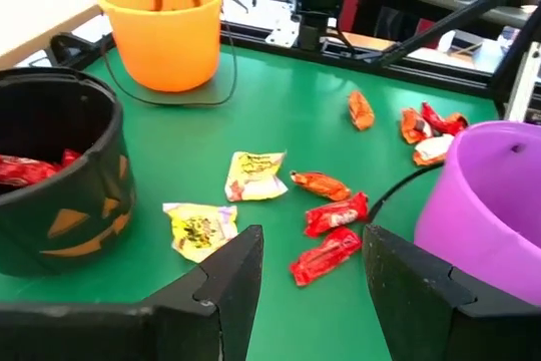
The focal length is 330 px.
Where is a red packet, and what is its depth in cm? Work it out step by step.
Location: (320, 260)
Edges: (317, 247), (333, 268)
Span in pixels = √((333 - 317)² + (268 - 247)²) = 26 px
Real span ≈ 2.7 cm
Distance from the camera = focal length × real span / span in pixels = 330 × 2.7 / 26 = 34.3 cm
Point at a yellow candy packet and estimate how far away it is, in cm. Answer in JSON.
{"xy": [252, 185], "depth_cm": 38.7}
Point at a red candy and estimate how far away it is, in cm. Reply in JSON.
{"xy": [337, 214], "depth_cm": 36.1}
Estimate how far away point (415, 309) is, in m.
0.07
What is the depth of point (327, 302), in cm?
31.3
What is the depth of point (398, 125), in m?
0.52
